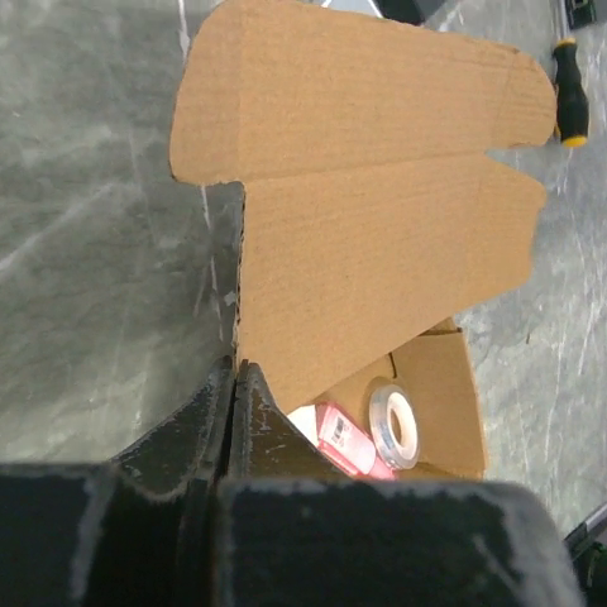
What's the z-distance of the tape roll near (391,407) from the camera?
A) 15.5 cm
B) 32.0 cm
B)

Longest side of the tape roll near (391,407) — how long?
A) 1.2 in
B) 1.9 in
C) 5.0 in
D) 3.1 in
B)

